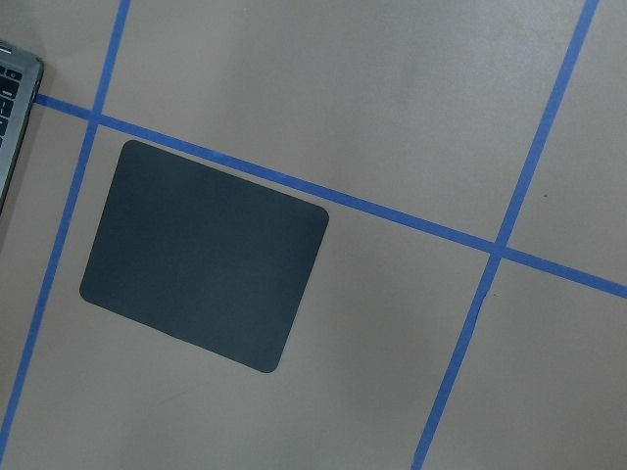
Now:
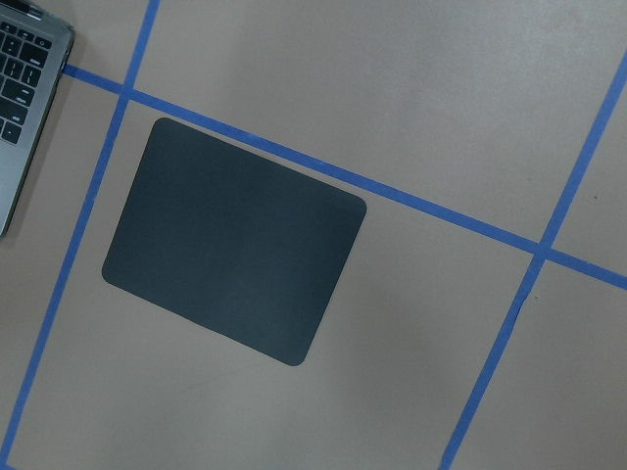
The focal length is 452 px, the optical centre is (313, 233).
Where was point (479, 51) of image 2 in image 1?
[427, 62]
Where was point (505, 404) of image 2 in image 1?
[471, 400]
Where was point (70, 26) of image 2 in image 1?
[38, 58]
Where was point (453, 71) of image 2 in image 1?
[403, 83]
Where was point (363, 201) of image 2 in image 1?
[326, 210]
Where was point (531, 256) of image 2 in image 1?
[488, 255]
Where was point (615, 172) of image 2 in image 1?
[563, 171]
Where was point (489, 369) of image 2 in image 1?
[454, 367]
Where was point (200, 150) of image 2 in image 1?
[167, 169]
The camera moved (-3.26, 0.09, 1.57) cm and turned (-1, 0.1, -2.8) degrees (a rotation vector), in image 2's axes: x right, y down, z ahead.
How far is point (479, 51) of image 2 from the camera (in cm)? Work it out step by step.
In image 1: (427, 62)
Lens distortion: small
Without the rotation = (427, 62) rotated by (1, -0.1, 2.8) degrees = (435, 59)
Parallax in x = 435 - 479 = -44 px
Pixels from centre = 435 - 313 = 122 px
Depth = (focal length · move right - pixels from centre · move ahead) / parallax = (452 · (-3.26) - 122 · 1.57) / (-44) = (-1473.52 - 191.54) / (-44) = -1665.06 / (-44) = 37.8 cm
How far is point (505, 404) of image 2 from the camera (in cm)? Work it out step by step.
In image 1: (471, 400)
Lens distortion: small
Without the rotation = (471, 400) rotated by (1, -0.1, 2.8) degrees = (461, 398)
Parallax in x = 461 - 505 = -44 px
Pixels from centre = 461 - 313 = 148 px
Depth = (focal length · move right - pixels from centre · move ahead) / parallax = (452 · (-3.26) - 148 · 1.57) / (-44) = (-1473.52 - 232.36) / (-44) = -1705.88 / (-44) = 38.8 cm
